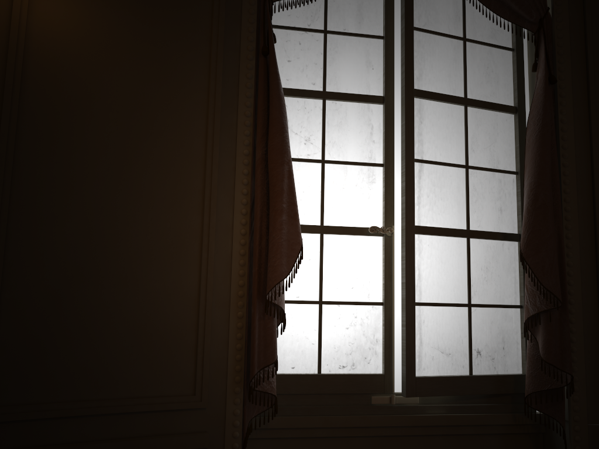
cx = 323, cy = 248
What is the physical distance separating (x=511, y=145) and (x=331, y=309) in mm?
1167

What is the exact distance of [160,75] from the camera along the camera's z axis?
75.0 inches

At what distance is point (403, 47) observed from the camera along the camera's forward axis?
91.8 inches

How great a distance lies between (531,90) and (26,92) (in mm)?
2159

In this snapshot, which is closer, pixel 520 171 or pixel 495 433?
pixel 495 433

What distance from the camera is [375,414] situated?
7.22 ft

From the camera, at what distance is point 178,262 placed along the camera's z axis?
1.86 metres

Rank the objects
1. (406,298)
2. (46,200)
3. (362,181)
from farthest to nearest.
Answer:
(362,181) > (406,298) > (46,200)

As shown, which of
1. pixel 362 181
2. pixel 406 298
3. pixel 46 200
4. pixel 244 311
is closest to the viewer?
pixel 46 200

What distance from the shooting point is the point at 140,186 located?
1.83 metres

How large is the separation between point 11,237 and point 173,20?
97cm

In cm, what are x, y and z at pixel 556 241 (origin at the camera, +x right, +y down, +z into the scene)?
(95, -3, 212)

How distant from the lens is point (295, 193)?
6.32 ft

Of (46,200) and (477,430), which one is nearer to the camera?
(46,200)

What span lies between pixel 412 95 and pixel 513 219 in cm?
75

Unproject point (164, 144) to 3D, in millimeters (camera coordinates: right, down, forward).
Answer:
(-577, -377, 1884)

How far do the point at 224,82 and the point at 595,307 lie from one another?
5.72ft

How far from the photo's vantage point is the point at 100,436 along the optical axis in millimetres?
1690

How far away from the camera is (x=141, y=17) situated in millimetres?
1896

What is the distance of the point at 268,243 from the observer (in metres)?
1.93

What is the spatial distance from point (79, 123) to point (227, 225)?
61 cm

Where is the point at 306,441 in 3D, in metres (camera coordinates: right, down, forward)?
(-0.07, 0.81, 2.17)

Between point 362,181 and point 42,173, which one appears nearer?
point 42,173
